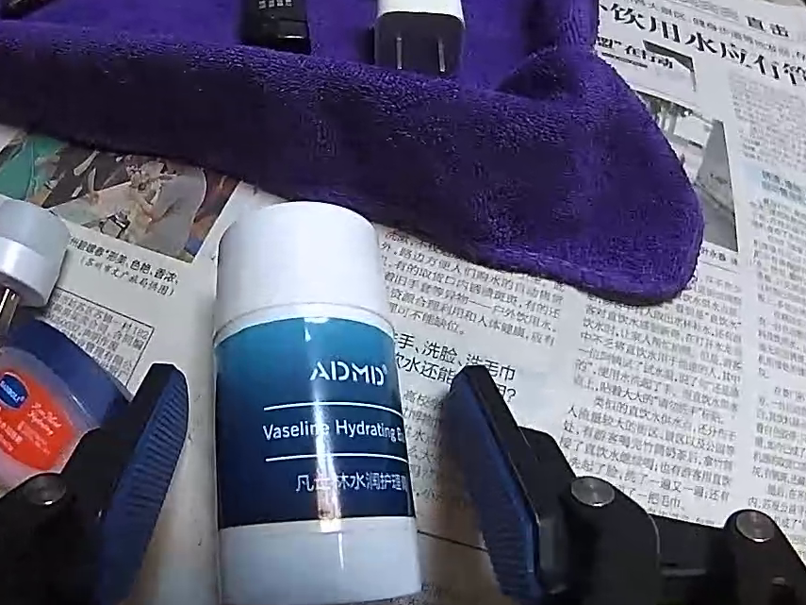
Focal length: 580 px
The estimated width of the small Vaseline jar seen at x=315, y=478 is 1.3 inches.
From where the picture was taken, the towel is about 5.1 inches away.
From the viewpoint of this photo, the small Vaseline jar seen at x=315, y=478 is 3.4 inches away.
